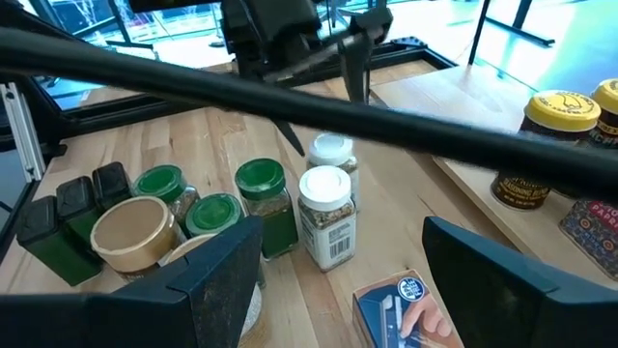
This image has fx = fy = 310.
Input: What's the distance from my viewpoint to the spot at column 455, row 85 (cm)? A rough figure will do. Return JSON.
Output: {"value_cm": 50}
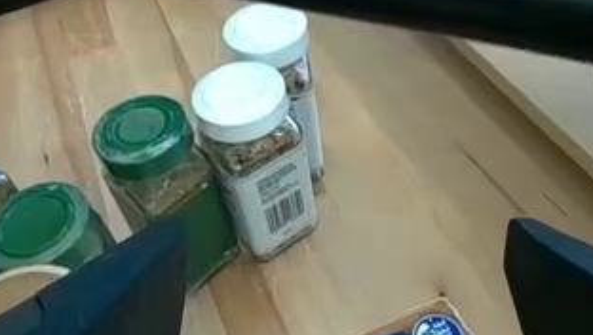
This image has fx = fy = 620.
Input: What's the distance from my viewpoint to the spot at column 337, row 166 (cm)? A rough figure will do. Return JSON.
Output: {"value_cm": 39}
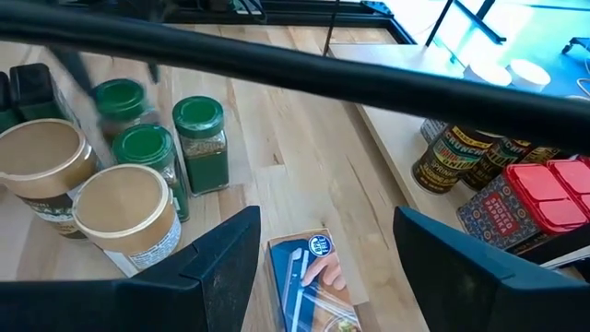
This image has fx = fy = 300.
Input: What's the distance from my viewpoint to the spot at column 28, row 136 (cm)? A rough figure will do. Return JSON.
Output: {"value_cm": 22}
